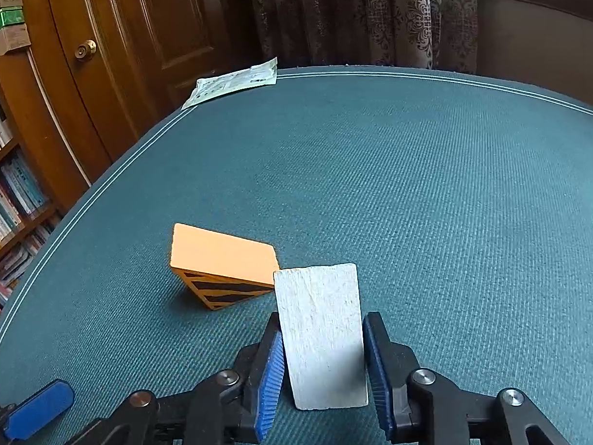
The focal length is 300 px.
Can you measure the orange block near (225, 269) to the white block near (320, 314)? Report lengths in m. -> approx 0.057 meters
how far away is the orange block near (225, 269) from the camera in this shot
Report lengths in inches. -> 5.3 inches.
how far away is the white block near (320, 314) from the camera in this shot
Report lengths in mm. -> I'd estimate 102 millimeters.
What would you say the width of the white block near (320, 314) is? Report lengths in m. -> Something like 0.028 meters.
